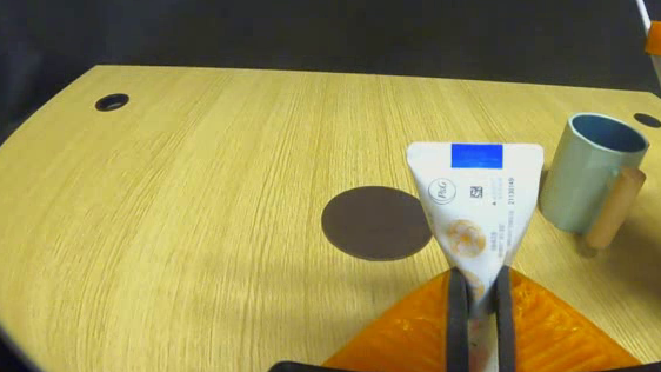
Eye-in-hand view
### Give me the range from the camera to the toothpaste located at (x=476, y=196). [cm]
That's 12.2 cm.

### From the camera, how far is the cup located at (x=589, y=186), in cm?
It's roughly 28.9 cm from the lens.

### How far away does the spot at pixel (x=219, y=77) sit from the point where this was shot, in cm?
60.7 cm or so.

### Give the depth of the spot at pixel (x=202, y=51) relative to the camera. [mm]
About 589 mm from the camera.

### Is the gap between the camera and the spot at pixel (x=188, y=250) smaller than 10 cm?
no

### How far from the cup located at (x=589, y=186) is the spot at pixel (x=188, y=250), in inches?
They're about 15.2 in apart.

